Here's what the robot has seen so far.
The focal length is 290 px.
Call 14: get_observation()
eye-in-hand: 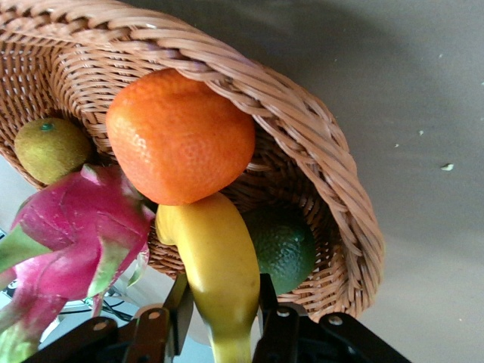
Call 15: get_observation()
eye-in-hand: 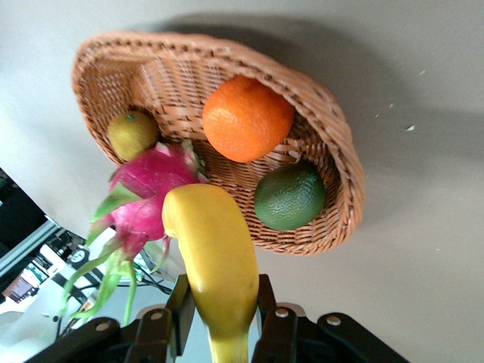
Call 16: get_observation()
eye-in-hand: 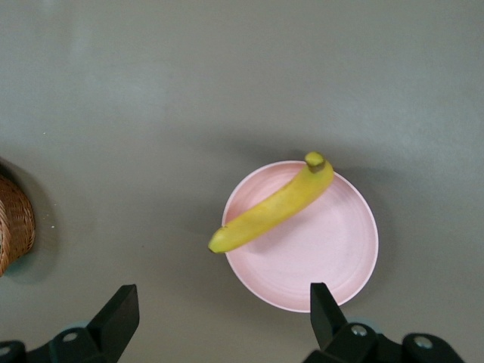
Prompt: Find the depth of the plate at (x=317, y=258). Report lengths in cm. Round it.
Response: 38

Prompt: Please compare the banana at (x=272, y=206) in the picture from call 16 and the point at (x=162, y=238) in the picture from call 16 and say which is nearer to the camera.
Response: banana at (x=272, y=206) in the picture from call 16

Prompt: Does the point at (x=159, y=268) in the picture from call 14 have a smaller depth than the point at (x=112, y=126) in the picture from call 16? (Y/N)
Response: Y

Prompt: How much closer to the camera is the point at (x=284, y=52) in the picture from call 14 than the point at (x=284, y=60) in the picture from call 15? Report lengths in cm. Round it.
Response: 10

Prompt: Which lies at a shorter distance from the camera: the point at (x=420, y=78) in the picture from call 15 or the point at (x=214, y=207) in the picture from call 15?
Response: point at (x=214, y=207) in the picture from call 15

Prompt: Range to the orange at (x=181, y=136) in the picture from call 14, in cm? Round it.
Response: 13

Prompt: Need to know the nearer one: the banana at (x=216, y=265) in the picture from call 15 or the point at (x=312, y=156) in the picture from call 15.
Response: banana at (x=216, y=265) in the picture from call 15

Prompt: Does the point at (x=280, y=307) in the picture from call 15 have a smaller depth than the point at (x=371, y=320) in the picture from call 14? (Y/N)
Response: Y

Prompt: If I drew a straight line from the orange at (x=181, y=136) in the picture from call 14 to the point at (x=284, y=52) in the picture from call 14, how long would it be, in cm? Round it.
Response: 8

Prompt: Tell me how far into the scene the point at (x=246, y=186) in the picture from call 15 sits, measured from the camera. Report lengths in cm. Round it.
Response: 37

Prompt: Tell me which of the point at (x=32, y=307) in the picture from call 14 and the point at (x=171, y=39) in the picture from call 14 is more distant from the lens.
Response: point at (x=32, y=307) in the picture from call 14

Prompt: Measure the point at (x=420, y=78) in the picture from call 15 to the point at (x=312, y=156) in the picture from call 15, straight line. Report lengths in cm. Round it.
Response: 11

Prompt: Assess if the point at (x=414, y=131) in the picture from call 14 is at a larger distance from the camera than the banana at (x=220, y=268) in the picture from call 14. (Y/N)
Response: Y

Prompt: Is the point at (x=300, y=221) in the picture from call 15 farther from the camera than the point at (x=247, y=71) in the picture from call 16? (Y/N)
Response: N

